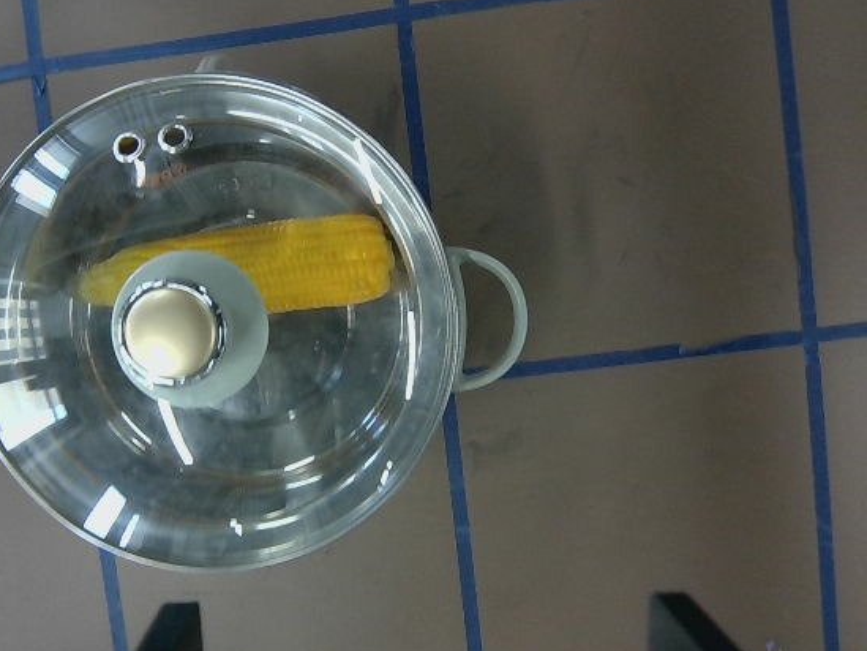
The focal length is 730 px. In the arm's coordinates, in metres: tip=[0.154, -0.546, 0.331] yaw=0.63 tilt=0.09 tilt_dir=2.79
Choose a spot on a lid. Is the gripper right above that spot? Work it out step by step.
Lid: at (209, 301)
Spot straight below the gripper: (412, 456)
Offset right in the image ≈ -0.081 m
Offset up in the image ≈ 0.074 m
Image right, in the arm's axes = (cos(yaw), sin(yaw)) = (cos(0.63), sin(0.63)) = (0.808, 0.589)
Image up, in the arm's axes = (-sin(yaw), cos(yaw)) = (-0.589, 0.808)
Move = offset right × image right + offset up × image up = -0.081 × (0.808, 0.589) + 0.074 × (-0.589, 0.808) = (-0.109, 0.012) m
New position = tip + move = (0.154, -0.546) + (-0.109, 0.012) = (0.045, -0.534) m
Distance to move = √((-0.109)² + 0.012²) = 0.110 m
Lined up (within 0.02 m)? 0.110 ≥ 0.02, so no
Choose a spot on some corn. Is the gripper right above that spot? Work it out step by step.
Corn: at (332, 261)
Spot straight below the gripper: (412, 456)
Offset right in the image ≈ -0.040 m
Offset up in the image ≈ 0.097 m
Image right, in the arm's axes = (cos(yaw), sin(yaw)) = (cos(0.63), sin(0.63)) = (0.808, 0.589)
Image up, in the arm's axes = (-sin(yaw), cos(yaw)) = (-0.589, 0.808)
Move = offset right × image right + offset up × image up = -0.040 × (0.808, 0.589) + 0.097 × (-0.589, 0.808) = (-0.089, 0.055) m
New position = tip + move = (0.154, -0.546) + (-0.089, 0.055) = (0.065, -0.491) m
Distance to move = √((-0.089)² + 0.055²) = 0.105 m
Lined up (within 0.02 m)? 0.105 ≥ 0.02, so no
